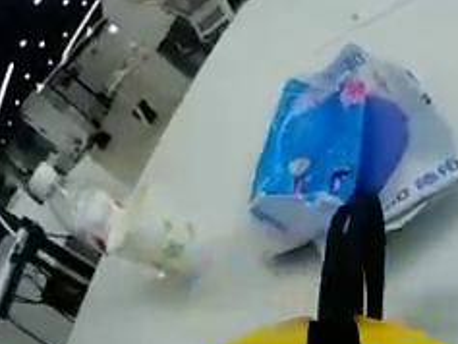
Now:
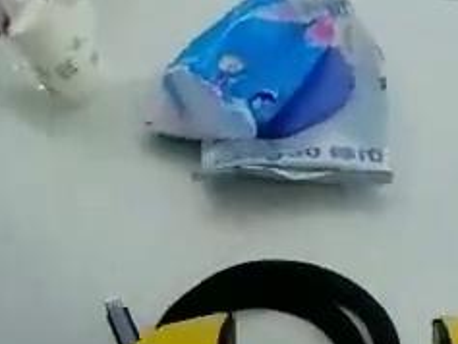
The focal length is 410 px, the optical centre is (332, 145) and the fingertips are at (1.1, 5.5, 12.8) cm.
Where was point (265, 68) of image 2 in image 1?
[327, 151]
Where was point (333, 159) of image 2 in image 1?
[421, 190]
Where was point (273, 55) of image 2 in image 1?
[327, 135]
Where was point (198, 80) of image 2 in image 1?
[279, 197]
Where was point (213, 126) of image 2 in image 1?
[313, 225]
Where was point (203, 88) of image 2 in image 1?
[287, 201]
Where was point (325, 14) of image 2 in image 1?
[348, 73]
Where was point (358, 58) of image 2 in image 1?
[396, 91]
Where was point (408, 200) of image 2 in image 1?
out of view
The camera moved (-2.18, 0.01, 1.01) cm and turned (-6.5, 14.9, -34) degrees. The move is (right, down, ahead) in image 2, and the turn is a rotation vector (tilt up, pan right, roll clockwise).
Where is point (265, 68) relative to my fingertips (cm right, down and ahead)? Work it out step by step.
Same point in image 1: (327, 151)
Lens distortion: small
Corrected for the turn = (327, 151) rotated by (6.5, -14.9, 34) degrees = (235, 70)
Shift in x = 235 - 265 = -30 px
Pixels from centre = 235 - 332 = -97 px
Depth = (focal length × move right - pixels from centre × move ahead) / shift = (410 × (-2.18) - (-97) × 1.01) / (-30) = (-893.8 - (-97.97)) / (-30) = -795.83 / (-30) = 26.5 cm
Right of the camera = (x - centre x) × depth / focal length = (265 - 332) × 26.5 / 410 = -4.3 cm
Down from the camera = (y - centre y) × depth / focal length = (68 - 145) × 26.5 / 410 = -5.0 cm
Offset = (right, down, depth) - fingertips = (-4.3, -5.0, 26.5) - (1.1, 5.5, 12.8) = (-5.4, -10.5, 13.7) cm
Between the fingers? no
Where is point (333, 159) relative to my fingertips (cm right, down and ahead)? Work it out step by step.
Same point in image 1: (421, 190)
Lens distortion: small
Corrected for the turn = (421, 190) rotated by (6.5, -14.9, 34) degrees = (293, 156)
Shift in x = 293 - 333 = -40 px
Pixels from centre = 293 - 332 = -39 px
Depth = (focal length × move right - pixels from centre × move ahead) / shift = (410 × (-2.18) - (-39) × 1.01) / (-40) = (-893.8 - (-39.39)) / (-40) = -854.41 / (-40) = 21.4 cm
Right of the camera = (x - centre x) × depth / focal length = (333 - 332) × 21.4 / 410 = 0.1 cm
Down from the camera = (y - centre y) × depth / focal length = (159 - 145) × 21.4 / 410 = 0.7 cm
Offset = (right, down, depth) - fingertips = (0.1, 0.7, 21.4) - (1.1, 5.5, 12.8) = (-1.0, -4.8, 8.6) cm
Between the fingers? no
